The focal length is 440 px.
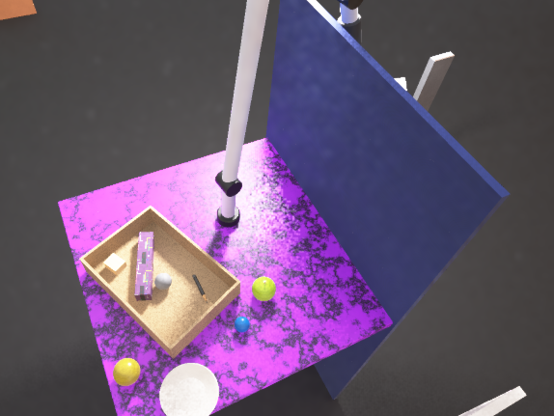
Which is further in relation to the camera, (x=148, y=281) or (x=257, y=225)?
(x=257, y=225)

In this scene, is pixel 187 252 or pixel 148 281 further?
pixel 187 252

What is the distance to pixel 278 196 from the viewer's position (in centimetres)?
150.8

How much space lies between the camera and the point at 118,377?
105.6 cm

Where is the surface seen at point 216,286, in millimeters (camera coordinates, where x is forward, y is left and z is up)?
(1285, 177, -230)

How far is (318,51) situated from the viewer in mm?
1161

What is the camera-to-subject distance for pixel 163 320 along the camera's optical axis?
1.207 metres

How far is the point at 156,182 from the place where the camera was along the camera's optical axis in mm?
1493

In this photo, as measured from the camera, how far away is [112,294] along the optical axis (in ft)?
3.929

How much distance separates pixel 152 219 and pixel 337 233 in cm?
58.7

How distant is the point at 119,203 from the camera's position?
4.688 feet

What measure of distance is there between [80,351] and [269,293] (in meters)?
1.242

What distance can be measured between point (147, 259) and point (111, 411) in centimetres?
99.3

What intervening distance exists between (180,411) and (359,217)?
2.266ft

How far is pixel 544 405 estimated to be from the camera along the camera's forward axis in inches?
81.49

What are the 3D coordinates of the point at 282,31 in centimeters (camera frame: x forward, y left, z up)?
(130.1, -1.5, 51.8)

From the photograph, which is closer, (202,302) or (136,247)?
(202,302)
